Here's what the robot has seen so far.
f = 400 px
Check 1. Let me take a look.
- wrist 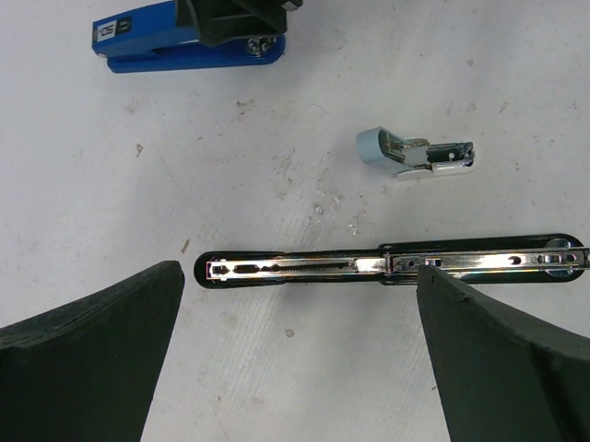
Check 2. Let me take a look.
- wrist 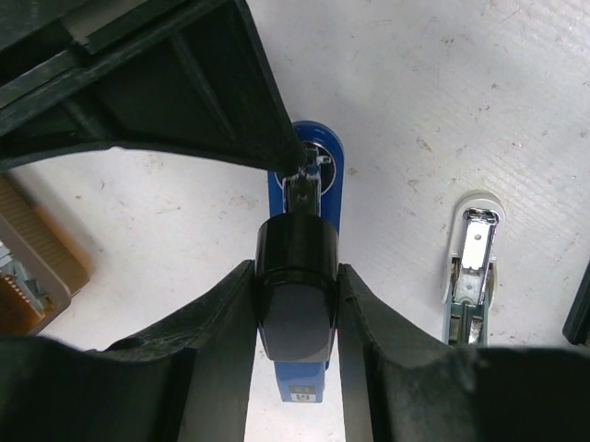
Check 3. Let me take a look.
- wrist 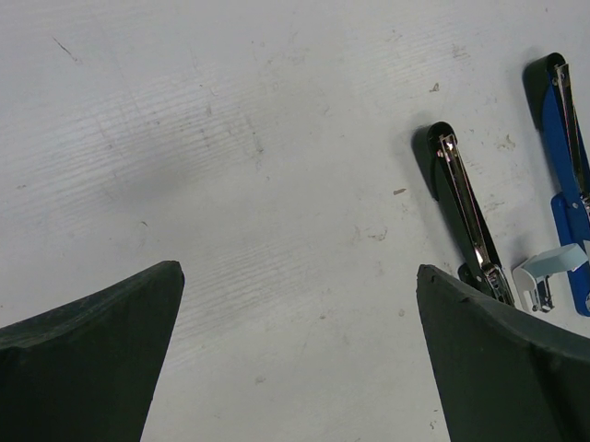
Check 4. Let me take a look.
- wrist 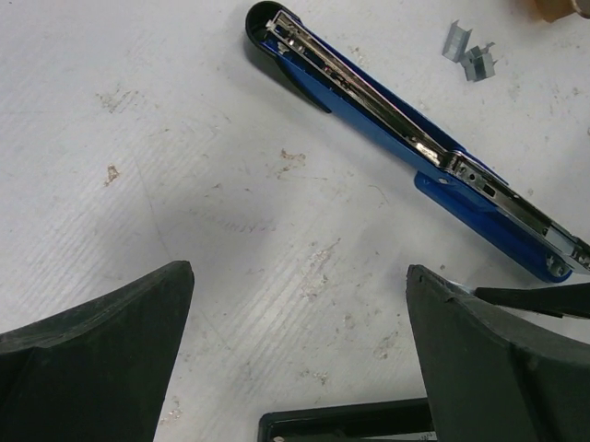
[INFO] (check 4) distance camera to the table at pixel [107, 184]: 20.9cm
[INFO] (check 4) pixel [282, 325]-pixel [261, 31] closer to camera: Pixel [261, 31]
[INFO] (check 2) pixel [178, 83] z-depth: 13.7cm
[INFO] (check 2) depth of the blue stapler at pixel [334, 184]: 17.0cm
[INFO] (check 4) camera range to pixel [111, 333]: 9.1cm
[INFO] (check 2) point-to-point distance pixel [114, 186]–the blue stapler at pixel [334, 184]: 20.4cm
